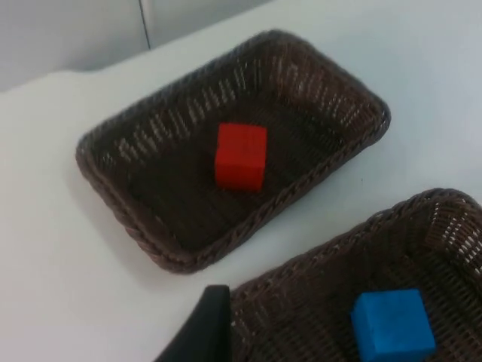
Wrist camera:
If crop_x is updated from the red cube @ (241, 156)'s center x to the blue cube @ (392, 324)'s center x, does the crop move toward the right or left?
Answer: Right
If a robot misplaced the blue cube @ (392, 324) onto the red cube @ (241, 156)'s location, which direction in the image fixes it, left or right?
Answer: Right
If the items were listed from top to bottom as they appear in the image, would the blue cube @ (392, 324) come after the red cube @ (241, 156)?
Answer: Yes
